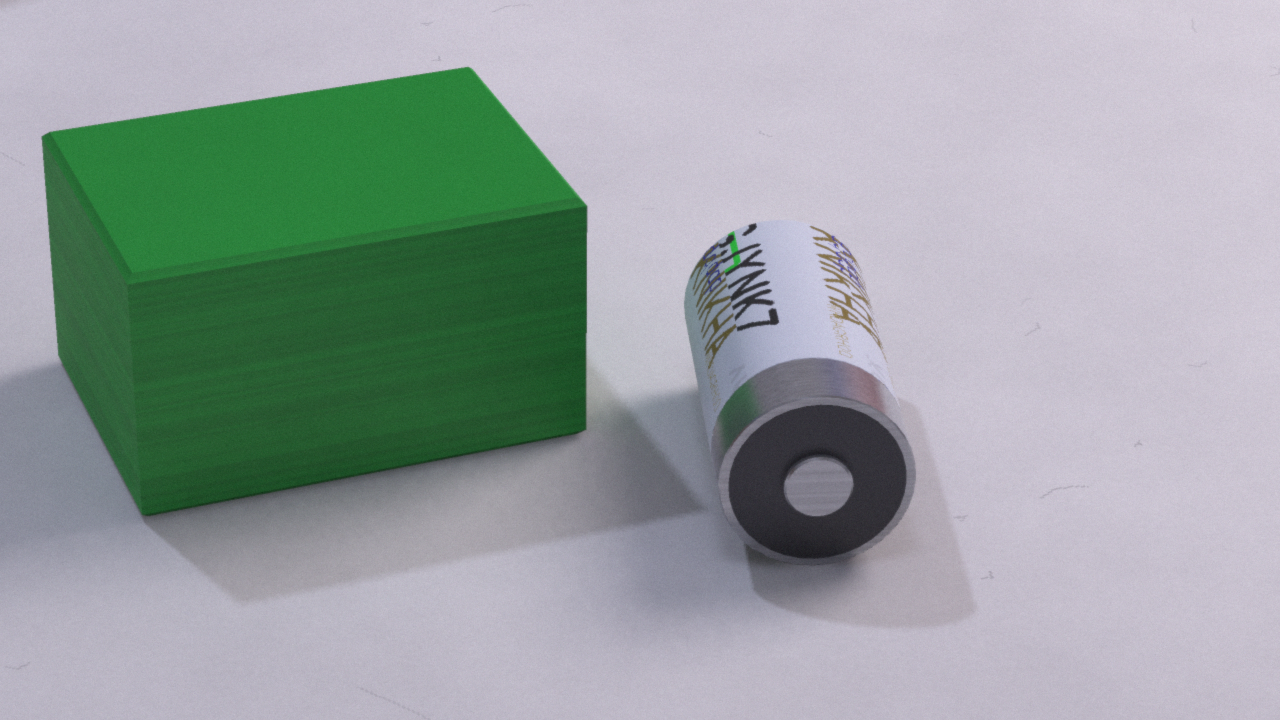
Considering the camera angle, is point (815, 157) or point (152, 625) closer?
point (152, 625)

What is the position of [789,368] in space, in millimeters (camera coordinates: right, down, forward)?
(20, 1, 480)

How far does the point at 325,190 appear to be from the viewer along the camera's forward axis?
0.497 m

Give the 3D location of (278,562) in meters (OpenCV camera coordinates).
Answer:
(-0.048, 0.027, 0.485)

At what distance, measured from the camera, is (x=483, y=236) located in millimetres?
493

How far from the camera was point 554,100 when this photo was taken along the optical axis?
1.998ft

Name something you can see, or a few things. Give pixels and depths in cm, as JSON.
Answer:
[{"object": "block", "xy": [316, 286], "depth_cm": 48.6}]

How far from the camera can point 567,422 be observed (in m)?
0.512

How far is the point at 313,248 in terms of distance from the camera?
1.588ft

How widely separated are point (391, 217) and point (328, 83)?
0.418 ft

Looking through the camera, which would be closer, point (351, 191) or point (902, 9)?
point (351, 191)

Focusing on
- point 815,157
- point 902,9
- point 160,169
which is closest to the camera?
point 160,169

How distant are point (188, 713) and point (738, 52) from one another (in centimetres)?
21.0

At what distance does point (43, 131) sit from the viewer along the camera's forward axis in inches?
23.49

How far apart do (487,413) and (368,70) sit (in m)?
0.128

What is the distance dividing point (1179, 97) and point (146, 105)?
0.562ft

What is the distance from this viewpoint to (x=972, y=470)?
0.507m

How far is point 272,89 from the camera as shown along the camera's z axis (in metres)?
0.611
